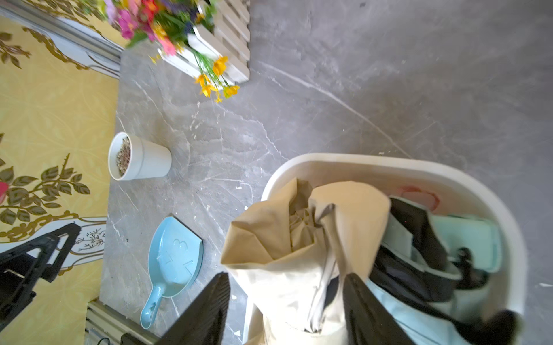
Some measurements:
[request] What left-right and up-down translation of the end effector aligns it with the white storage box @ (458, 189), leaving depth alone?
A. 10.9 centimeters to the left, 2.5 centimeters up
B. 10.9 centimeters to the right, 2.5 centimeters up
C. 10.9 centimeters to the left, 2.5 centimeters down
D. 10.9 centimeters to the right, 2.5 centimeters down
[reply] B. 10.9 centimeters to the right, 2.5 centimeters up
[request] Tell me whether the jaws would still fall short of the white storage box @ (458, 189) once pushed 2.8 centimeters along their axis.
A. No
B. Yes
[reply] B. Yes
